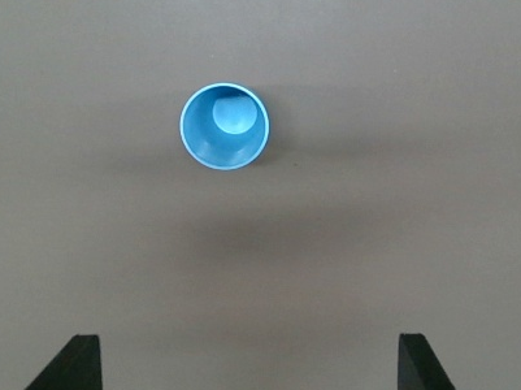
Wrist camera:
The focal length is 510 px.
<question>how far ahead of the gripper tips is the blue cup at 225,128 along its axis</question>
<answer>About 15.4 inches, forward only.</answer>
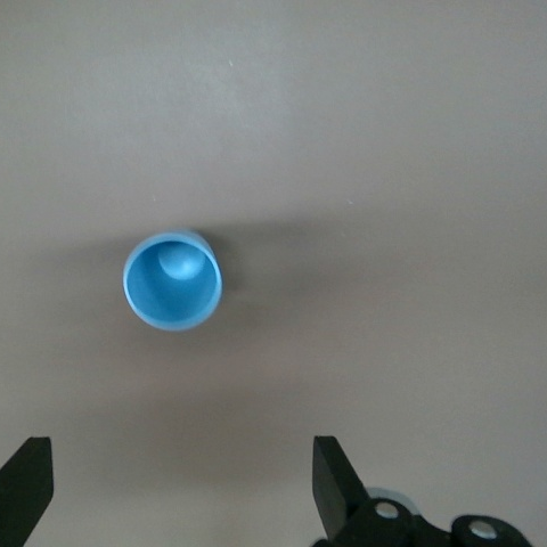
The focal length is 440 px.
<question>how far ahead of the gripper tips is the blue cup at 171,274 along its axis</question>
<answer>About 11.7 inches, forward only.</answer>
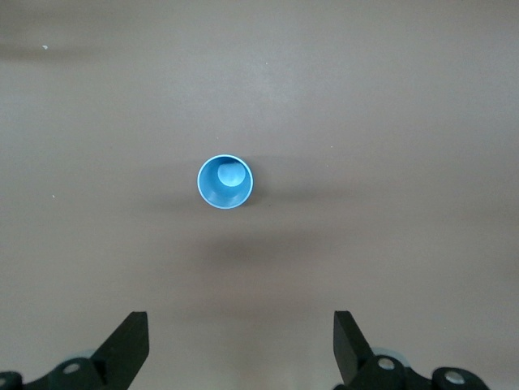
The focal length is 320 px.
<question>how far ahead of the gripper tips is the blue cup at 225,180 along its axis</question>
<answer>About 15.4 inches, forward only.</answer>
